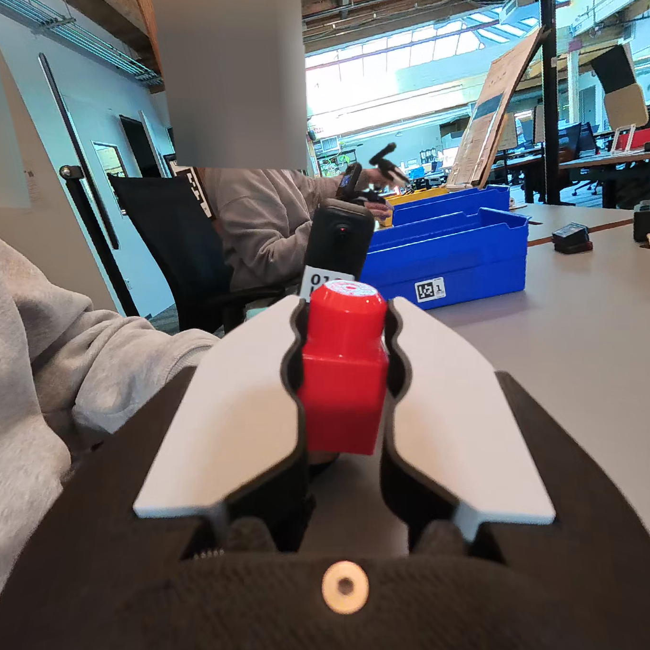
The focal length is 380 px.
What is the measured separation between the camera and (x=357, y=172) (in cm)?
132.2

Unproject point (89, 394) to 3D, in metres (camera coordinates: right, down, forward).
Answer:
(-0.222, 0.067, 0.379)

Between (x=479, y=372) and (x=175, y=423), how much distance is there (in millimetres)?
70

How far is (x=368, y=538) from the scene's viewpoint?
22.5 centimetres

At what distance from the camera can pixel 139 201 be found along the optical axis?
1.169 meters

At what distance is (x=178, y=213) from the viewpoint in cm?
134.2

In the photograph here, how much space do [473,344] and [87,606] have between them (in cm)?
41.4

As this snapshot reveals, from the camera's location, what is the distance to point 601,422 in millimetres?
260

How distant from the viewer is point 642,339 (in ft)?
1.121

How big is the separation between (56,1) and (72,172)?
4.599 meters

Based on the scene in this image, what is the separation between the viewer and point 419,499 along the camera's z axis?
2.76 inches

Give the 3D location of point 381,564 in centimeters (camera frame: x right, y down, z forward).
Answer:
(0.8, 3.3, 5.3)

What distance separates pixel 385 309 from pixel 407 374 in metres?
0.038

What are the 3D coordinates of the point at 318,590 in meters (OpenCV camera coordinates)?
(-0.001, 0.035, 0.051)

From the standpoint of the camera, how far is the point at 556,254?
652mm

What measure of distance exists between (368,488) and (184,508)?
220 millimetres

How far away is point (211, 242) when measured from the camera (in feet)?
4.740
